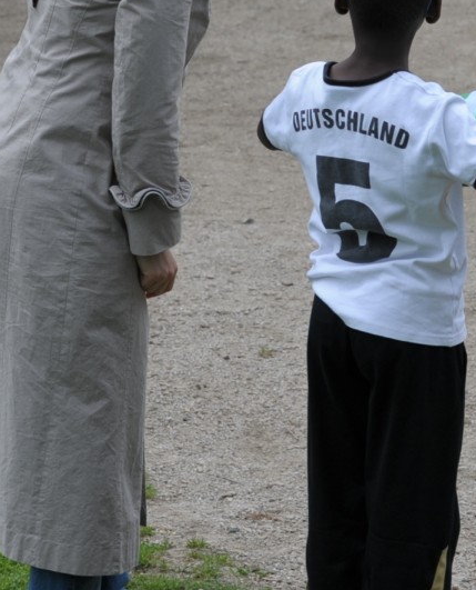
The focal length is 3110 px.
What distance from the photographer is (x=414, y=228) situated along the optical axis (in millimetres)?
5907

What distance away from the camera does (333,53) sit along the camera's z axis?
53.2 feet

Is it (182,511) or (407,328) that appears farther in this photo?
(182,511)

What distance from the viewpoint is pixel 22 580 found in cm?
787

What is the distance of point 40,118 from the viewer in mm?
6292

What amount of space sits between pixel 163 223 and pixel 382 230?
52cm

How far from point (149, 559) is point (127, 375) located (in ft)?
6.25

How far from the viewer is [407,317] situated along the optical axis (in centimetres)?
591

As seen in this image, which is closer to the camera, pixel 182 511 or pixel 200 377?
pixel 182 511

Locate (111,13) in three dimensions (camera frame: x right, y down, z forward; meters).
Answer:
(-0.25, -0.56, 6.16)

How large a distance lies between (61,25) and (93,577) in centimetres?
121

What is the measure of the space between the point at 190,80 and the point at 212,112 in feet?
2.80

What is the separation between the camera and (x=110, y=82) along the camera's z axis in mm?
6259

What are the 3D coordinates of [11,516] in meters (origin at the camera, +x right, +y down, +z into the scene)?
(-0.47, 0.46, 6.47)

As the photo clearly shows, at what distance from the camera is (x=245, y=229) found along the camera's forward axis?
41.5 ft

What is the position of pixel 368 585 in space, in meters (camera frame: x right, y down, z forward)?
(0.27, 0.59, 6.34)

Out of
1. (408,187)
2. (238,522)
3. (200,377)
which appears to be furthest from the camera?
(200,377)

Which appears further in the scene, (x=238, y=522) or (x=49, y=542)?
(x=238, y=522)

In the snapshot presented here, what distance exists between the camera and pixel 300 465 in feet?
30.9

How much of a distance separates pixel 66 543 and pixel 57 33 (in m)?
1.05

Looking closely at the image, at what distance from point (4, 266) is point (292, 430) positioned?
351cm

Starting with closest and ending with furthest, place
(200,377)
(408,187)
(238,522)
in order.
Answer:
(408,187) < (238,522) < (200,377)

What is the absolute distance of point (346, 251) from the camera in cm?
607
